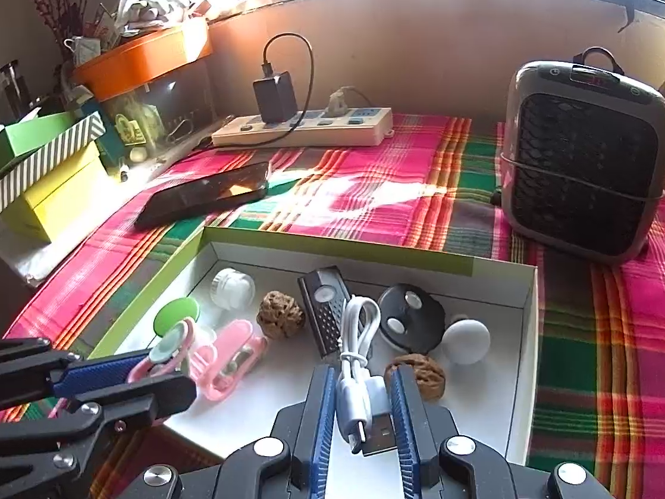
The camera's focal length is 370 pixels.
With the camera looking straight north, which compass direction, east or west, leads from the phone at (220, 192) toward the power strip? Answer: East.
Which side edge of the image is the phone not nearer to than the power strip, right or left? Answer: Right.
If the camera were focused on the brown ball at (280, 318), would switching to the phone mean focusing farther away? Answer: Yes.
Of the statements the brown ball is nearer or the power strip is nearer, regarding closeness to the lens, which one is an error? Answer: The power strip is nearer.
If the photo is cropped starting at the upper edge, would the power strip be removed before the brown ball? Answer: Yes.
